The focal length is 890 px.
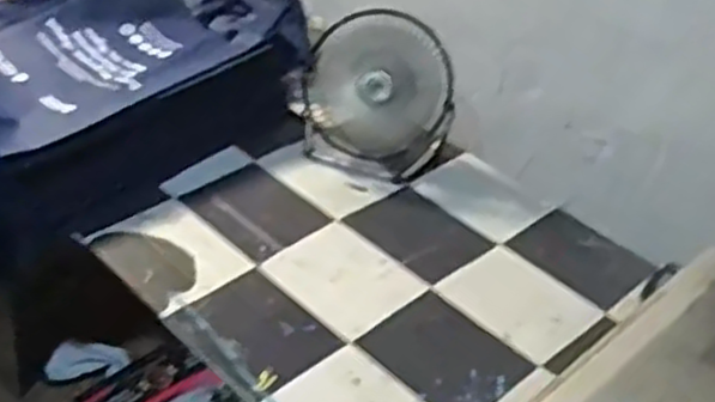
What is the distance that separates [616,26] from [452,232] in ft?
1.05

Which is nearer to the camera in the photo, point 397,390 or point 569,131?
point 397,390

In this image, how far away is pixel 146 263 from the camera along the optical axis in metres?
0.93

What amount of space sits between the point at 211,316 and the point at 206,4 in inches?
22.28

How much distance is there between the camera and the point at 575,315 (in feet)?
3.24

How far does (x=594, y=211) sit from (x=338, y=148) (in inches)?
13.91

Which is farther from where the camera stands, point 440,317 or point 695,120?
point 695,120

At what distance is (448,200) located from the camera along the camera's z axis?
43.74 inches

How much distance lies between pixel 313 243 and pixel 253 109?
9.68 inches

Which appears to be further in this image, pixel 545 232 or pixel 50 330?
pixel 50 330

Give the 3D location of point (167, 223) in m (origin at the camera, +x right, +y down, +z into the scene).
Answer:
(-0.220, 0.025, 0.997)

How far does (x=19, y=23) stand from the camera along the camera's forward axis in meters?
1.12

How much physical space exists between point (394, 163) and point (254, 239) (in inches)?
9.27

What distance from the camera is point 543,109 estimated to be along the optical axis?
1.23m

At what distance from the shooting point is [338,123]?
1195 mm

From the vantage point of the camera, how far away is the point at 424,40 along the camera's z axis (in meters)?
1.13

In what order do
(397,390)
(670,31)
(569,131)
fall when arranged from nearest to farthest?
(397,390) → (670,31) → (569,131)

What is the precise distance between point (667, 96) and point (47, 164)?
28.73 inches

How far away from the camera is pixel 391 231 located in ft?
3.42

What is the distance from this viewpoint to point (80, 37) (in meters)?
1.16

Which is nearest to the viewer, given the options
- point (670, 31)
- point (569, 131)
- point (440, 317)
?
point (440, 317)

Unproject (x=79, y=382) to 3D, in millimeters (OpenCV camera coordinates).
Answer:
(-429, 280, 1317)

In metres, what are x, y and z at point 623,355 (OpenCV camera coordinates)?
(0.186, 0.110, 0.653)
